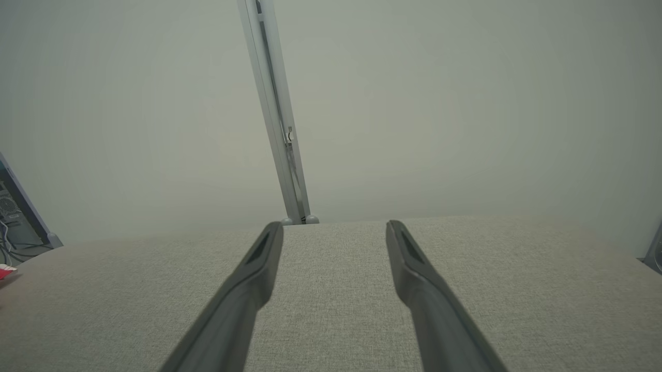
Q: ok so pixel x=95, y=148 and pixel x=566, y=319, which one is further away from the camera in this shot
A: pixel x=95, y=148
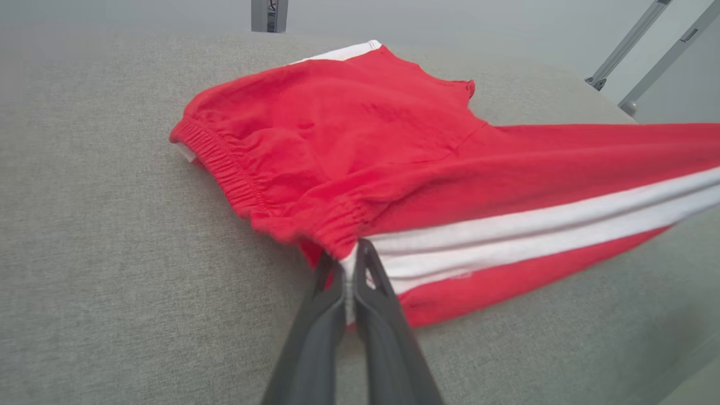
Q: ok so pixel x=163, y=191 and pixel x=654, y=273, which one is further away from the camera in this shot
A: pixel x=654, y=273
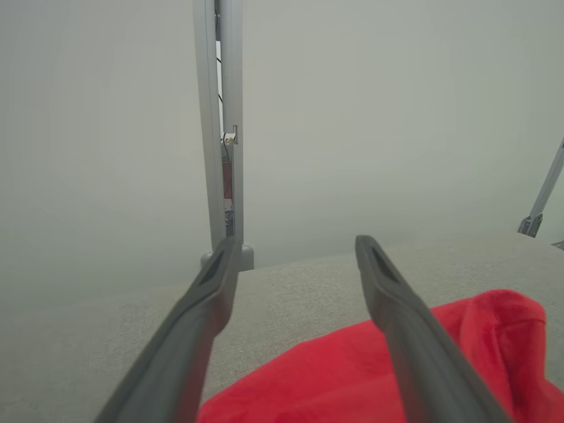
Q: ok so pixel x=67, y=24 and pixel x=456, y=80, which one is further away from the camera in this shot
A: pixel x=456, y=80
